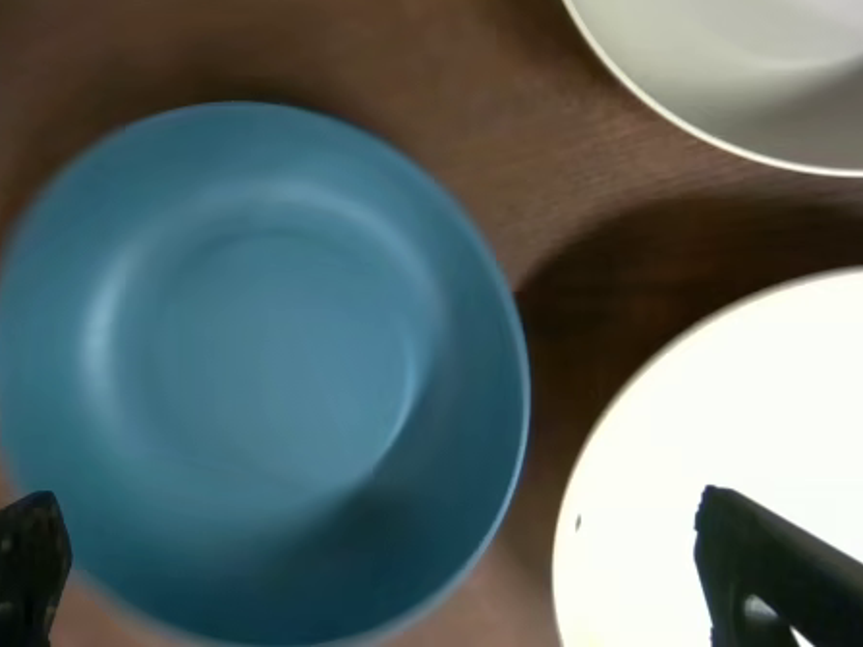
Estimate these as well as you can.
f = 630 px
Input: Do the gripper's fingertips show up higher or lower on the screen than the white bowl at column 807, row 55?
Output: Lower.
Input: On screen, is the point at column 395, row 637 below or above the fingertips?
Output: Below.
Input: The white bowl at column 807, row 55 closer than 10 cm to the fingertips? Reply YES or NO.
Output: NO.
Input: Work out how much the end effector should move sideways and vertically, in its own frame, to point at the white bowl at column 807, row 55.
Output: Right by 15.7 cm; up by 5.8 cm.
